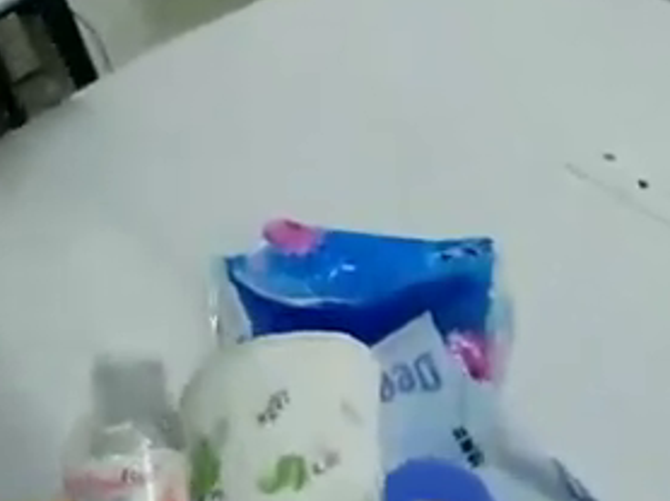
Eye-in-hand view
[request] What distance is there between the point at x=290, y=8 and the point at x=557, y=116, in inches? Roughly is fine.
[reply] 15 in.
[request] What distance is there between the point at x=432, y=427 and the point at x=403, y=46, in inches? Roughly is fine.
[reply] 16 in.
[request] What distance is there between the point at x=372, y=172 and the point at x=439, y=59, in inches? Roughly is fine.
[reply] 8 in.
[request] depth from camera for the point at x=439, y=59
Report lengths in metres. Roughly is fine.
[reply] 0.46 m.
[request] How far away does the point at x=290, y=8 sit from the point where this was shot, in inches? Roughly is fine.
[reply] 23 in.
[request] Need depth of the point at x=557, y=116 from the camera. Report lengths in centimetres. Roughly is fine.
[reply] 38 cm.
